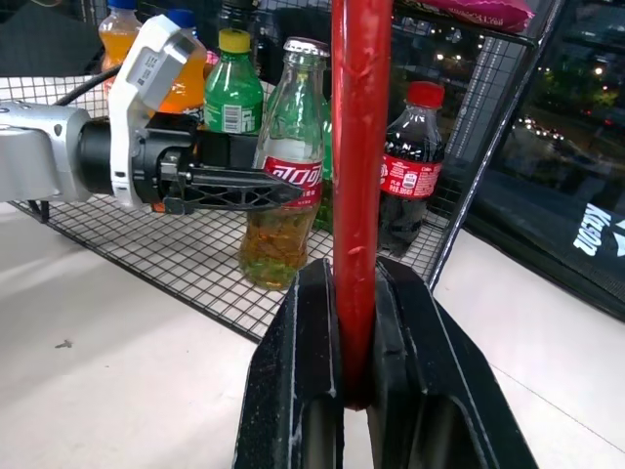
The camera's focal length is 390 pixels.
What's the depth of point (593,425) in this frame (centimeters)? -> approximately 26.0 centimeters
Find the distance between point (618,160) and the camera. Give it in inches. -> approximately 16.6 inches
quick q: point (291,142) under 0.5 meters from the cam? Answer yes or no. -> yes
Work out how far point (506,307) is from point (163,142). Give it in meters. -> approximately 0.324 meters
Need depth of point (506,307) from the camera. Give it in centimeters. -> approximately 35.6 centimeters
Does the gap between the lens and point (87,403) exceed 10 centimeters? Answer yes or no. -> yes
